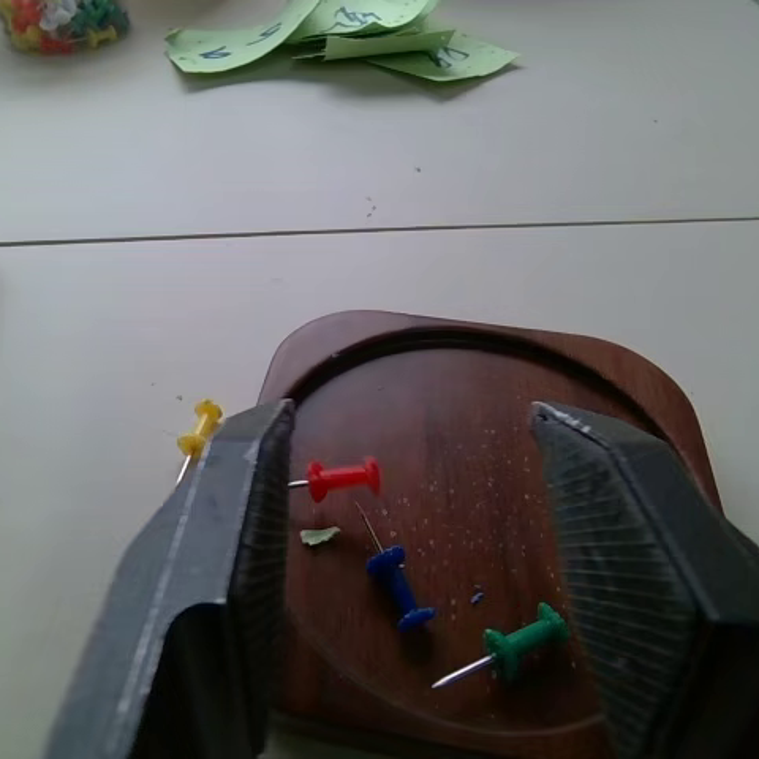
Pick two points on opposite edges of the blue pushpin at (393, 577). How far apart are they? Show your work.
True size ≈ 2.8 cm
Opposite edges: (355, 501), (418, 625)
Apparent size = √((418 − 355)² + (625 − 501)²) = 139 px
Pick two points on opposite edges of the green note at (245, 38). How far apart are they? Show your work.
True size ≈ 6.5 cm
Opposite edges: (169, 58), (299, 24)
Apparent size = √((299 − 169)² + (58 − 24)²) = 134 px
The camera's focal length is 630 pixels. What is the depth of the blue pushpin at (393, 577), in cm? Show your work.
Depth = focal length × true size / apparent size = 630 × 2.8 / 139 = 12.7 cm
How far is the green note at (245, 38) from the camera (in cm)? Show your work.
Depth = focal length × true size / apparent size = 630 × 6.5 / 134 = 30.6 cm
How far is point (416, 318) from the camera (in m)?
0.163
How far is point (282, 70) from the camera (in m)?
0.295
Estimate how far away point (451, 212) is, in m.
0.217
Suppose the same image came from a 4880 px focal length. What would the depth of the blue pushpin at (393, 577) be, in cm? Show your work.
Depth = focal length × true size / apparent size = 4880 × 2.8 / 139 = 98.3 cm
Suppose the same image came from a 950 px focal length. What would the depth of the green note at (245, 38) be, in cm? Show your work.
Depth = focal length × true size / apparent size = 950 × 6.5 / 134 = 46.1 cm
